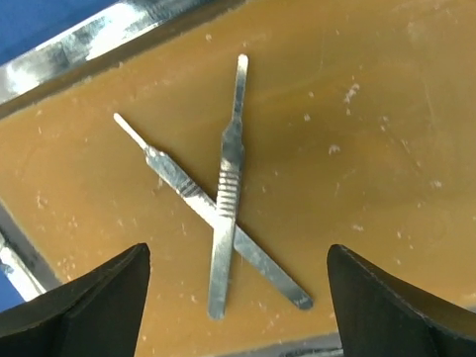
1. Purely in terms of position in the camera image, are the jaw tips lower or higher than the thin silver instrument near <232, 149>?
lower
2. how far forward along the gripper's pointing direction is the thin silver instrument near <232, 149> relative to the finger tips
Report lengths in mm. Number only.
37
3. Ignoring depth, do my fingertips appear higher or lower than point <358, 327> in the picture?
higher
